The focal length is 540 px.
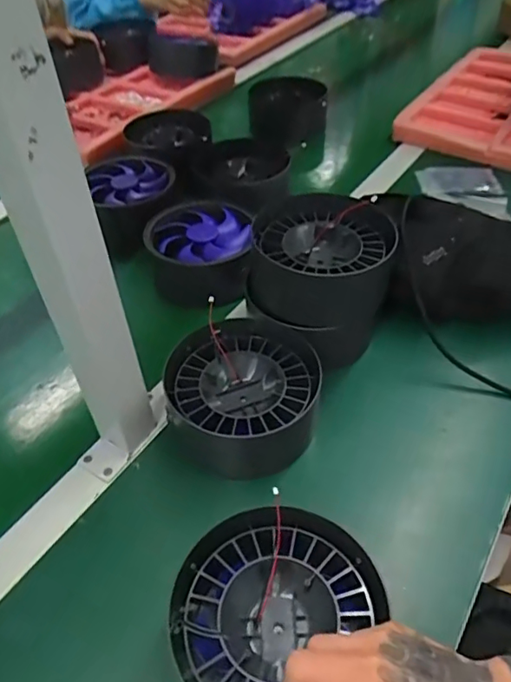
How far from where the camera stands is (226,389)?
51.8 centimetres

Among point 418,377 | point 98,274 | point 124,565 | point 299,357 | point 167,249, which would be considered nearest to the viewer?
point 98,274

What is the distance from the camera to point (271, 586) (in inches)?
15.29

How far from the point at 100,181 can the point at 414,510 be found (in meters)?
0.618

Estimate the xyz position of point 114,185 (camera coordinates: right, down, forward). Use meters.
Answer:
(-0.202, -0.222, 0.774)

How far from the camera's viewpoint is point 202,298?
0.700m

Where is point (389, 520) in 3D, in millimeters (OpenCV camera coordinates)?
(112, 149, 454)

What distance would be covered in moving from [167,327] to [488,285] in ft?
1.295

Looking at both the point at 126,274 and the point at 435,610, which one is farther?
the point at 126,274

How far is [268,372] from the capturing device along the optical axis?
518mm

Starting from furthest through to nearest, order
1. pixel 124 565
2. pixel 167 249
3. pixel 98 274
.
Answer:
pixel 167 249 → pixel 124 565 → pixel 98 274

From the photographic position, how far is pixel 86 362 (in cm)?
42.0

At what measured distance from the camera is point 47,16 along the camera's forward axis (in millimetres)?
1393

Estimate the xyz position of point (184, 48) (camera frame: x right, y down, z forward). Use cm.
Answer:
(-15.1, -62.3, 115.3)

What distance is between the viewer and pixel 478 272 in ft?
1.909

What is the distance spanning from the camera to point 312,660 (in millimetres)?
295

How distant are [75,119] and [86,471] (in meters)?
0.785

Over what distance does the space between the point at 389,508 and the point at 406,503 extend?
0.61 inches

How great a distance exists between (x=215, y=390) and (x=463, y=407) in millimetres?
245

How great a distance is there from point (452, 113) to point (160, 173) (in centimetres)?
57.1

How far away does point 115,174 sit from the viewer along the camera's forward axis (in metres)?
0.799

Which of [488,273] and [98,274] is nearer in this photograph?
[98,274]
